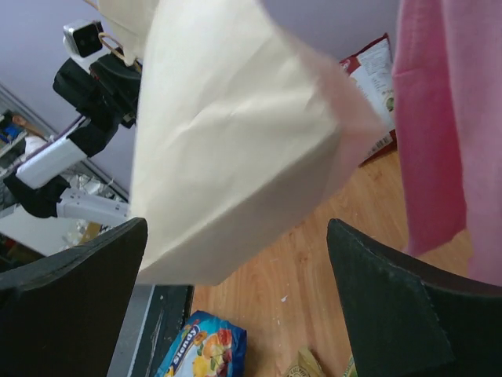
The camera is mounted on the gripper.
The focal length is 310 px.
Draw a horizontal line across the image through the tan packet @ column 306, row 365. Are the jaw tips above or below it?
Above.
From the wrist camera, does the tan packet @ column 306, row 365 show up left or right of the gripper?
Right.
